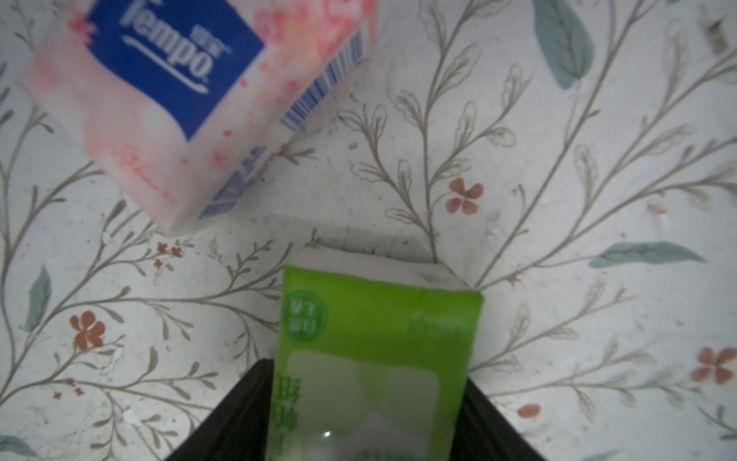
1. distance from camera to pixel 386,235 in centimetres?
9.7 cm
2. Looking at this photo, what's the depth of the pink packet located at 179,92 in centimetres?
6.2 cm
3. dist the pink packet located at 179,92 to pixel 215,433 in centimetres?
8.2 cm
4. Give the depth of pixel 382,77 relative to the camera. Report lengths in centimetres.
8.9 cm
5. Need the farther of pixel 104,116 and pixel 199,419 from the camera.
Pixel 199,419
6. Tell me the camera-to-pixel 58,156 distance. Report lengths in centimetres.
9.9 cm
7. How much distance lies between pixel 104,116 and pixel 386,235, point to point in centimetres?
8.5 cm
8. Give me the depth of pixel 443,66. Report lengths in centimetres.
8.8 cm
